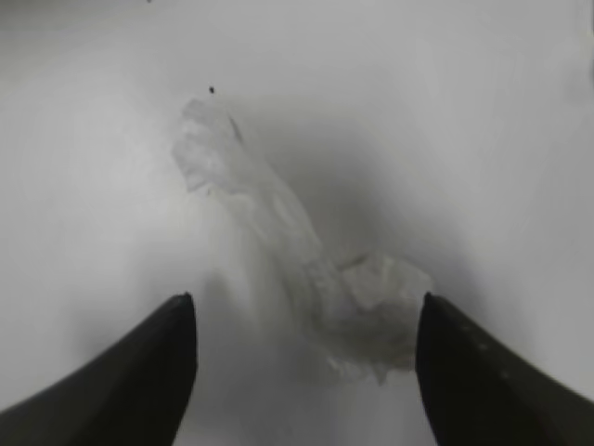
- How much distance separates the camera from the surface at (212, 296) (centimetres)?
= 16.3
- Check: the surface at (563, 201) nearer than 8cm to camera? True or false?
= false
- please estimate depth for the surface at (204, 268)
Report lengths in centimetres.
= 16.2
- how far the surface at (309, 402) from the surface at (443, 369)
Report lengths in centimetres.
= 8.5
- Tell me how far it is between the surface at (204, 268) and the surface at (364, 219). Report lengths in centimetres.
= 6.1
